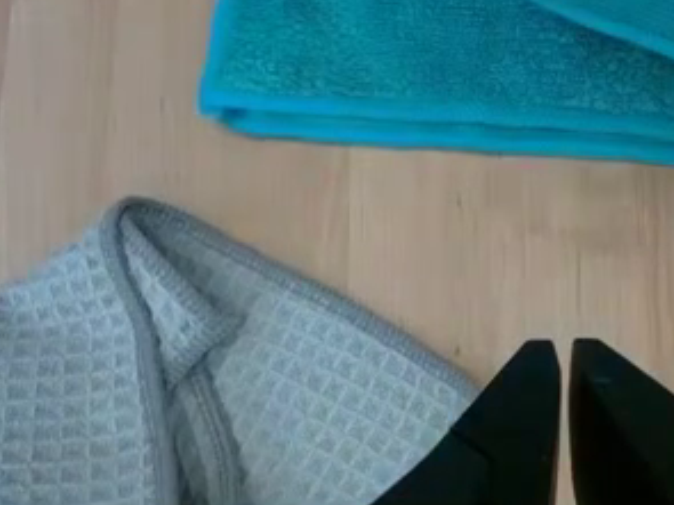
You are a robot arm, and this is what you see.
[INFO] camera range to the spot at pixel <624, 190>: 215mm
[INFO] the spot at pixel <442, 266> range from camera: 232mm
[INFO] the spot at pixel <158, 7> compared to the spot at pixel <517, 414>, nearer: the spot at pixel <517, 414>
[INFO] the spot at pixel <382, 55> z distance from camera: 239mm
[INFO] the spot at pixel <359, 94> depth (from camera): 238mm
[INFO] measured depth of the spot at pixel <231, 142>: 269mm
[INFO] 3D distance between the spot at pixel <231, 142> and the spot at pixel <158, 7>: 65mm
